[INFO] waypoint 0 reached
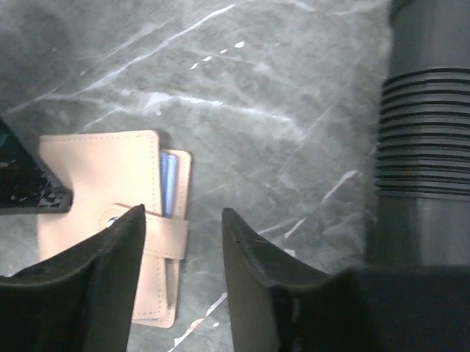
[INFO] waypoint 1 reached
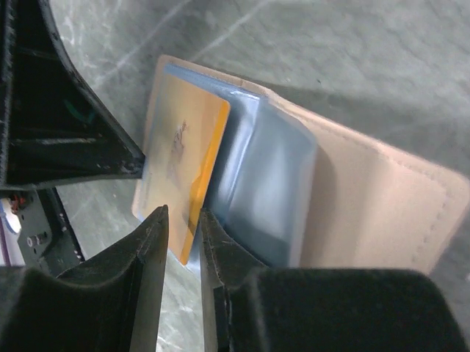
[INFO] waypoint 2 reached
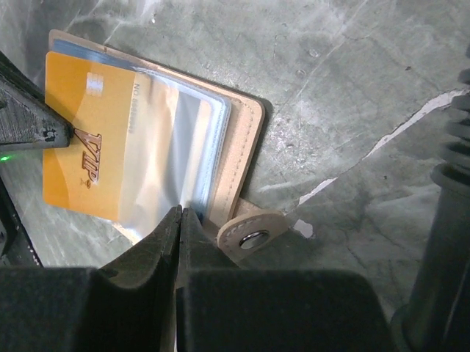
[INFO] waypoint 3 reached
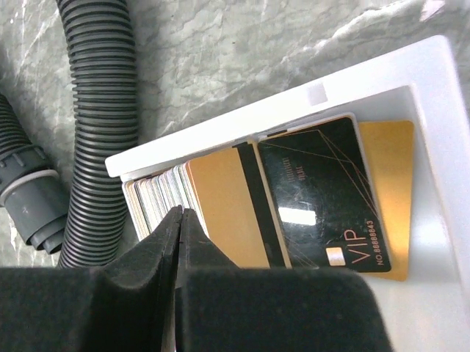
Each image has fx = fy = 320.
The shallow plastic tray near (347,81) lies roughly 0.088 metres from the fingertips.
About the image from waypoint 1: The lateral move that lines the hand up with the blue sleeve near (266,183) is 0.036 metres right.
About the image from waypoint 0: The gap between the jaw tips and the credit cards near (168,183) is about 0.036 metres.
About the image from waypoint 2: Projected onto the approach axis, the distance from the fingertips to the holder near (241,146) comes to 0.008 metres.
